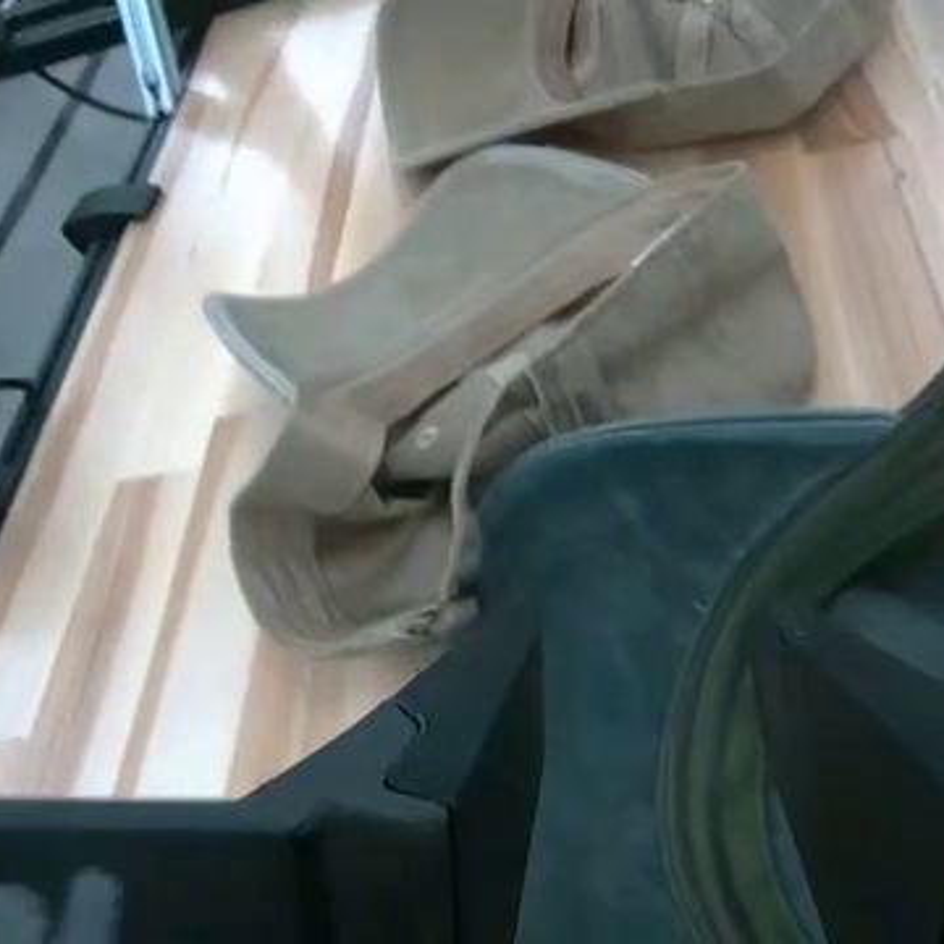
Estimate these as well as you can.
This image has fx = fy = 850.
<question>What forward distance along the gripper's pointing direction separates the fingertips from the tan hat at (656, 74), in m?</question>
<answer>Looks like 0.334 m.</answer>
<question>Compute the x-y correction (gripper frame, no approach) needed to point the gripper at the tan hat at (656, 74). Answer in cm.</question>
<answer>The in-plane displacement from the gripper axis to the tan hat at (656, 74) amounts to 2.9 cm to the right and 9.3 cm up.</answer>
